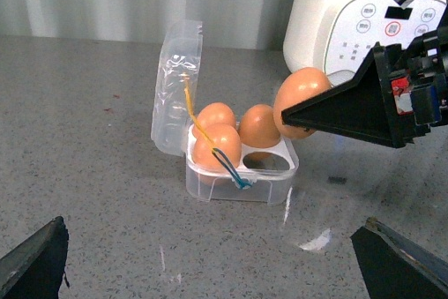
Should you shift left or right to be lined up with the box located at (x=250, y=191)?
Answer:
right
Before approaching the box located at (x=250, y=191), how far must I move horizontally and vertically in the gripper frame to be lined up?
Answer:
right: 2.1 inches and down: 4.5 inches
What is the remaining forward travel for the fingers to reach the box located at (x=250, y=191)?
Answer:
about 6.9 inches
